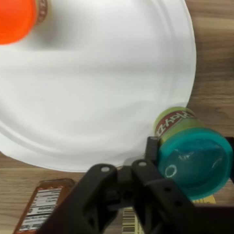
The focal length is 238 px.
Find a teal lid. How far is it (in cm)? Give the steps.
Pixel: (195, 162)
Endpoints: (170, 137), (225, 183)
Apparent size = √((225 − 170)² + (183 − 137)²) = 72 px
Actual size ≈ 4.6 cm
Distance from the camera = focal length × actual size ÷ apparent size = 238 × 4.6 ÷ 72 = 15.2 cm
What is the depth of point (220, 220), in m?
0.088
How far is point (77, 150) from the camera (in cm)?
25.6
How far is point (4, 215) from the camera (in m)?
0.309
